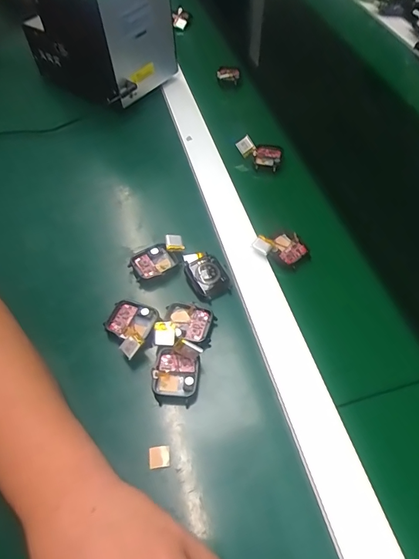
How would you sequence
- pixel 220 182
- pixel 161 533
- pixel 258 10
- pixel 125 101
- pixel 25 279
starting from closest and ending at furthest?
pixel 161 533
pixel 25 279
pixel 125 101
pixel 220 182
pixel 258 10

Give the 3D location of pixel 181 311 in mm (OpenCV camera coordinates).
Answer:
(-26, 30, 366)

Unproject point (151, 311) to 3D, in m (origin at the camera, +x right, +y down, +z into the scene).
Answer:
(-0.053, 0.029, 0.364)

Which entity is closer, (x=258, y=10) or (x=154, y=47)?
(x=154, y=47)

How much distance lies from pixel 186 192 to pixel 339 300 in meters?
0.278

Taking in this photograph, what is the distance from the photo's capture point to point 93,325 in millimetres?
370

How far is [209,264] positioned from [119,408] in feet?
0.505

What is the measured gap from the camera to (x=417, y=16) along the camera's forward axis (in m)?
0.694

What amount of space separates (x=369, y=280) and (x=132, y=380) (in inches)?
15.52

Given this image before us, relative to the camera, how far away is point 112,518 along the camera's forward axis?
0.749 feet

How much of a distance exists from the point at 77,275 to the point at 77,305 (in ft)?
0.125

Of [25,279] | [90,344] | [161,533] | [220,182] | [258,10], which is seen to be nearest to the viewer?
[161,533]

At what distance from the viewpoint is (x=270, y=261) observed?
16.04 inches

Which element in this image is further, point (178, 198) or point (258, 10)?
point (258, 10)

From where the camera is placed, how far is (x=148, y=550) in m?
0.215

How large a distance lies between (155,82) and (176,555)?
1.838 feet

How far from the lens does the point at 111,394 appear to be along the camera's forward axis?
1.105 feet

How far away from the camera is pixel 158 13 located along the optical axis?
52.1 cm

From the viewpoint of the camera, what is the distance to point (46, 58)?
588mm

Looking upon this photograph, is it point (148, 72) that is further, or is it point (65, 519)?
point (148, 72)

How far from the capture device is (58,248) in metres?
0.428

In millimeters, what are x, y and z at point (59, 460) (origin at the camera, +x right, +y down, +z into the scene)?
(-94, 114, 249)

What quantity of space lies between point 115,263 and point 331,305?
34.2 cm
